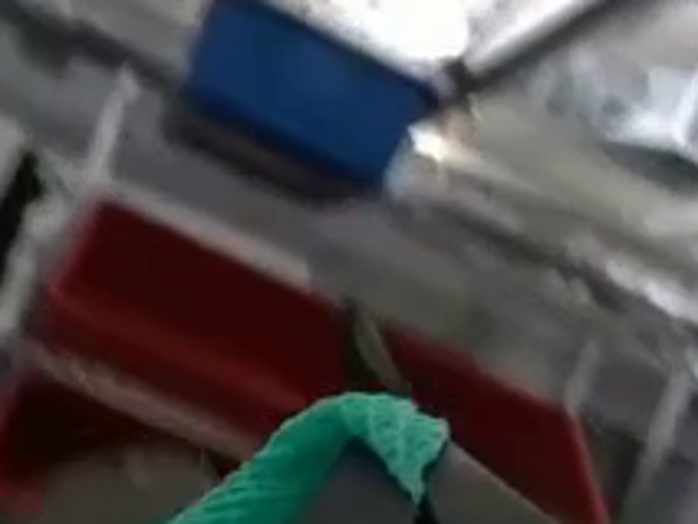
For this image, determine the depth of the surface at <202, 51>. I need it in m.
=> 1.81 m.
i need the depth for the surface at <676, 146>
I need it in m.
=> 3.84 m.
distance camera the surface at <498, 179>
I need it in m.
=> 4.86 m.
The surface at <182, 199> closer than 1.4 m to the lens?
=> Nope.
